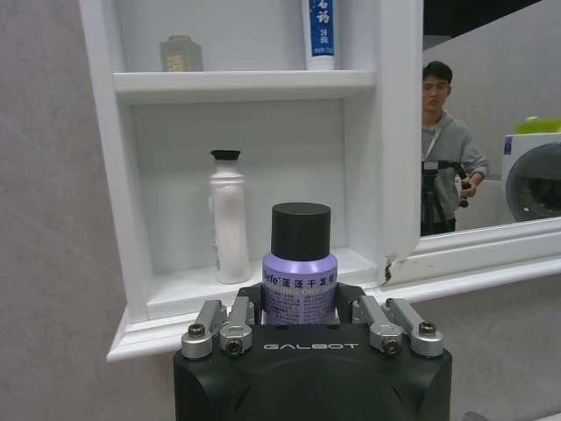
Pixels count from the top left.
The camera's distance to the spot at pixel (548,389) comes out to 66.4 centimeters.
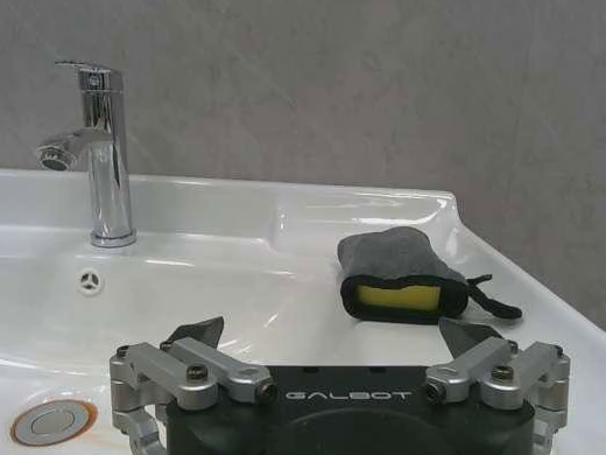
The camera's distance to the spot at pixel (76,296) comes out to 47.2 centimeters.
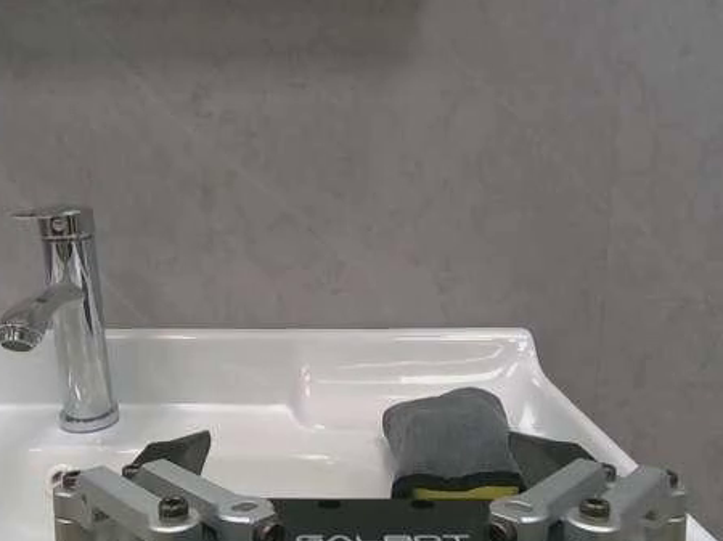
The camera's distance to the towel at (453,442) comes out to 40.1 centimeters.
